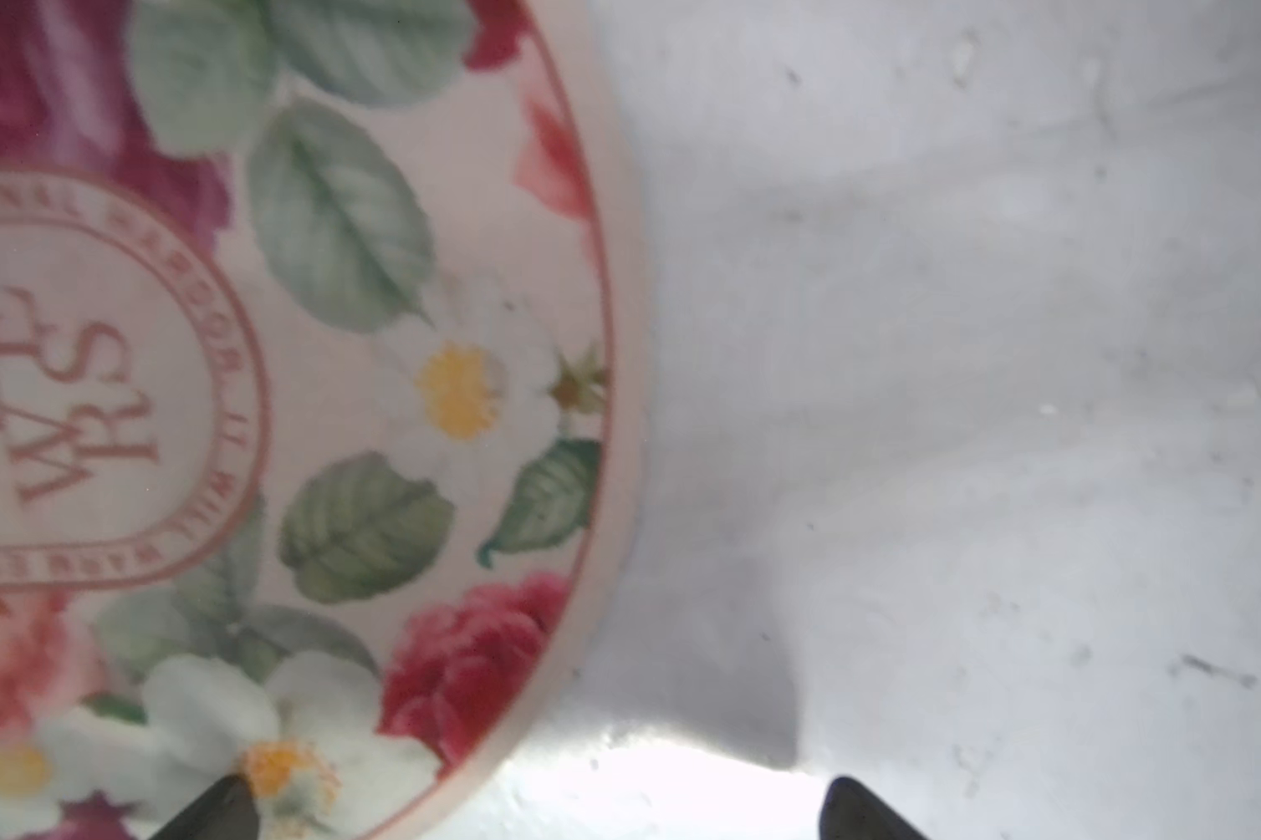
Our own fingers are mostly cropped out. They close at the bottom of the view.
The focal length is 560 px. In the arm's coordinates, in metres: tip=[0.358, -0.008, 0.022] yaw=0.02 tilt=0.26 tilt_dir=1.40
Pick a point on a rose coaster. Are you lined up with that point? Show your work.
Rose coaster: at (204, 294)
Where the gripper would land: (548, 792)
Offset right in the image: about -0.046 m
Offset up in the image: about 0.078 m
Image right, in the arm's axes = (cos(yaw), sin(yaw)) = (cos(0.02), sin(0.02)) = (1.000, 0.020)
Image up, in the arm's axes = (-sin(yaw), cos(yaw)) = (-0.020, 1.000)
Move = offset right * image right + offset up * image up = -0.046 * (1.000, 0.020) + 0.078 * (-0.020, 1.000) = (-0.048, 0.077) m
Target = tip + move = (0.358, -0.008) + (-0.048, 0.077) = (0.310, 0.069) m
Distance to move = sqrt((-0.048)^2 + 0.077^2) = 0.091 m
Lined up (within 0.02 m)? 0.091 >= 0.02, so no
